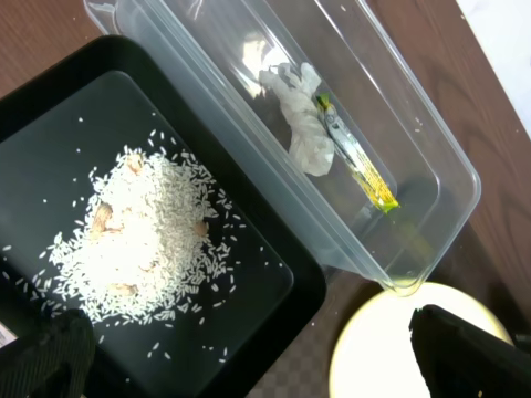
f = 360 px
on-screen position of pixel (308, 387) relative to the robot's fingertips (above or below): below
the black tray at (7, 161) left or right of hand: left
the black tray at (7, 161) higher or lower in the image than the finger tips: higher
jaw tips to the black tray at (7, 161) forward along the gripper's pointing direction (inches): 7
